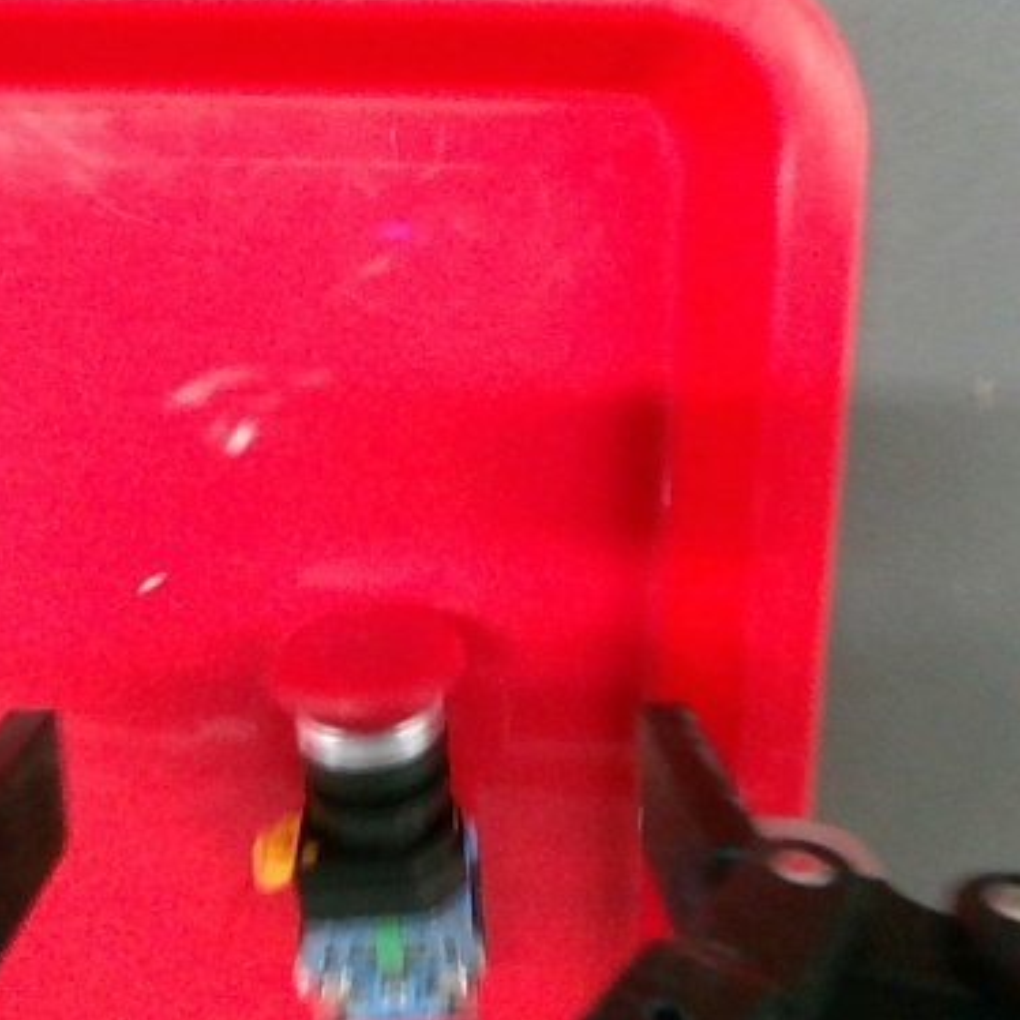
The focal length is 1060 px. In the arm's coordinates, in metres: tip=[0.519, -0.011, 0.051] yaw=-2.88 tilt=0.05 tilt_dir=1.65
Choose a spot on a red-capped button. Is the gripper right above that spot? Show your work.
Red-capped button: pixel (372, 808)
Spot straight below the gripper: (369, 673)
Offset right in the image ≈ 0.001 m
Offset up in the image ≈ -0.023 m
Image right, in the arm's axes = (cos(yaw), sin(yaw)) = (cos(-2.88), sin(-2.88)) = (-0.966, -0.259)
Image up, in the arm's axes = (-sin(yaw), cos(yaw)) = (0.259, -0.966)
Move = offset right × image right + offset up × image up = 0.001 × (-0.966, -0.259) + (-0.023) × (0.259, -0.966) = (-0.007, 0.022) m
New position = tip + move = (0.519, -0.011) + (-0.007, 0.022) = (0.512, 0.011) m
Length of the move = √((-0.007)² + 0.022²) = 0.023 m
Lined up (within 0.02 m)? 0.023 ≥ 0.02, so no
